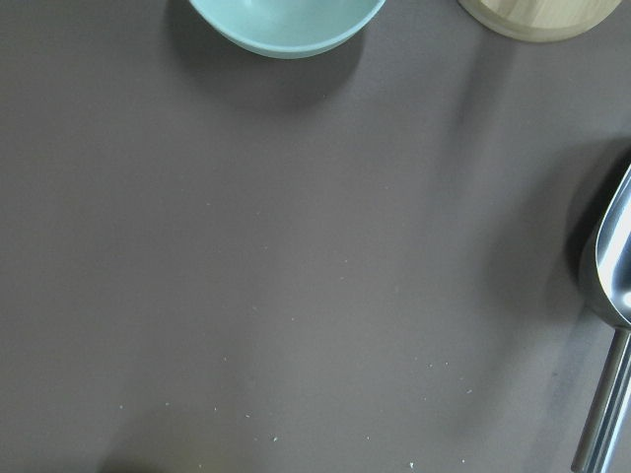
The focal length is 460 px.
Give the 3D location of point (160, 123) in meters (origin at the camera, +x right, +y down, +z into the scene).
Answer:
(-0.105, -0.075, 0.307)

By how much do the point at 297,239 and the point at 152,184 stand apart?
0.104 m

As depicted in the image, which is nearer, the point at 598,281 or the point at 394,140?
the point at 598,281

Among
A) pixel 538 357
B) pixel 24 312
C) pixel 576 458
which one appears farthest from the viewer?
pixel 538 357

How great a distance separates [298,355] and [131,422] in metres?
0.121

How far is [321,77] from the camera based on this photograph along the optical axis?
314mm

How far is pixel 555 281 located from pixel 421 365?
0.113 metres

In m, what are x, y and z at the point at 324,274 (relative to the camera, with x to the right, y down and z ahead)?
(0.006, 0.027, 0.314)

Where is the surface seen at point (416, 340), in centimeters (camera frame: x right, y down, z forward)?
(7.0, 7.4, 31.9)

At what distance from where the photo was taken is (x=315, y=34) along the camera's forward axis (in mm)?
283

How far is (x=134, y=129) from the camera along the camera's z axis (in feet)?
1.004

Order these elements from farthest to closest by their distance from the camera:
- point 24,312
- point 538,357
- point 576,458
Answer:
point 538,357 > point 24,312 > point 576,458

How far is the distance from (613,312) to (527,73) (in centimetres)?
17.1

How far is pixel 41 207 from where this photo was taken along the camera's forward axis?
11.92 inches

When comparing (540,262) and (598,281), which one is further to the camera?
(540,262)

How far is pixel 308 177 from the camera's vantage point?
313 mm

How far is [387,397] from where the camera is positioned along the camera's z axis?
0.318 m

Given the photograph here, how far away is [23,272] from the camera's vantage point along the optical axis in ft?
0.992

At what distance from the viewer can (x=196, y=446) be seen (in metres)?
0.310

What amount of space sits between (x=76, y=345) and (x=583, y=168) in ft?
1.219

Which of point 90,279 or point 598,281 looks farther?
point 90,279

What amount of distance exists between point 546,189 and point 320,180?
0.527 ft

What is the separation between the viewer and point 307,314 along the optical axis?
314 millimetres
